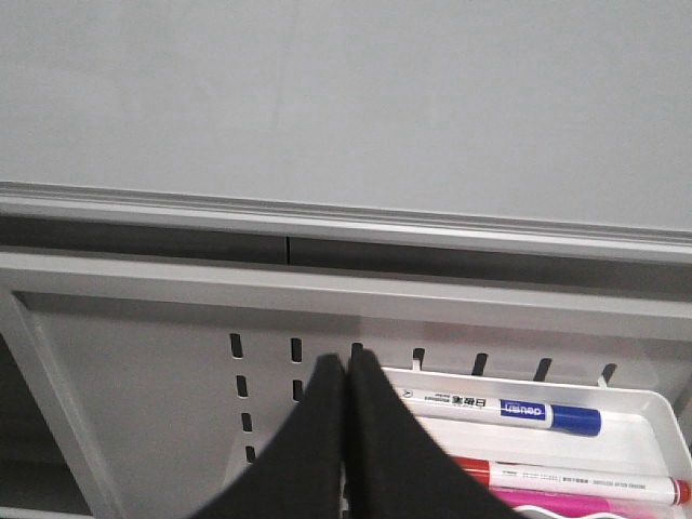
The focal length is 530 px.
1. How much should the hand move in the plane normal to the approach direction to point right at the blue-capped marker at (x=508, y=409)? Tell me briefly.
Move 10.3 centimetres right and 14.5 centimetres down.
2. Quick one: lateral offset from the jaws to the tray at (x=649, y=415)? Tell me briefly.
Just about 19.2 centimetres right.
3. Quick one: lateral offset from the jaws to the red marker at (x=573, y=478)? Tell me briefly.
Just about 12.7 centimetres right.
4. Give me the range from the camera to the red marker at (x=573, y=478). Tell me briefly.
It's 30.2 centimetres away.
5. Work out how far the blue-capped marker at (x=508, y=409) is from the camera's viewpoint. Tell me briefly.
About 34.0 centimetres.
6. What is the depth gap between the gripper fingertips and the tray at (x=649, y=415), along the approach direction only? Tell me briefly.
Around 18.0 centimetres forward.
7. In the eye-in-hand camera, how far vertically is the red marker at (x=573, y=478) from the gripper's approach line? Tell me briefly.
Move 15.7 centimetres down.
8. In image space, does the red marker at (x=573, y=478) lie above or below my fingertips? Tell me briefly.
The red marker at (x=573, y=478) appears below the fingertips in the picture.
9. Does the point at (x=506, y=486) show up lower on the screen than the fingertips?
Yes.
